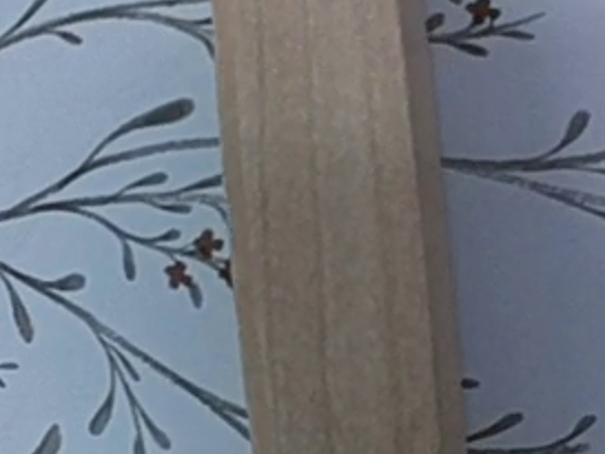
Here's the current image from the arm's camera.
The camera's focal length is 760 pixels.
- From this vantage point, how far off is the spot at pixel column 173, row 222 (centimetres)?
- That's 10.9 cm.
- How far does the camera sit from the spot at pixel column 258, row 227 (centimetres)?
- Roughly 8.0 cm from the viewpoint.
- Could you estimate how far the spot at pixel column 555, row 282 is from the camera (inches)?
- It's 3.7 in away.
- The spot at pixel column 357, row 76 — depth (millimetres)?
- 78 mm or so.
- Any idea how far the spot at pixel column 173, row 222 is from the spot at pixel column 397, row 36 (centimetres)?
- 4.6 cm or so.
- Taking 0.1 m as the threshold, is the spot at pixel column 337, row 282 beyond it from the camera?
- No
